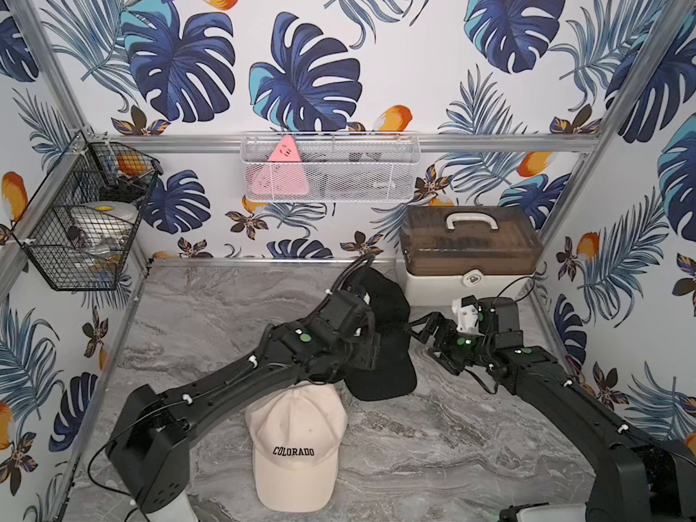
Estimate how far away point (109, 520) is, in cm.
80.1
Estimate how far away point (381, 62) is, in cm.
82.3
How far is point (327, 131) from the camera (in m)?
0.946
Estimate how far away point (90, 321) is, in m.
1.006
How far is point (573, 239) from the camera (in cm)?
107.6
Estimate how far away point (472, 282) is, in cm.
102.2
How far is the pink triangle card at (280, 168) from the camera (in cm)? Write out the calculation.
Physical span ~ 11.6 cm
Endpoints: (280, 141), (280, 195)
Apparent span = 195 - 141 = 54 px
Focal length ~ 410 px
Distance = focal length * physical span / apparent span = 410 * 11.6 / 54 = 88.1 cm
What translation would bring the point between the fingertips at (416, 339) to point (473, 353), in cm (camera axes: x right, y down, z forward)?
7.1, 1.5, -13.5
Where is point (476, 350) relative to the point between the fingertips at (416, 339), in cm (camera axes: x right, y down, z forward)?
7.3, 0.8, -14.4
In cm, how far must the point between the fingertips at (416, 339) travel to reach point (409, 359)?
16.6
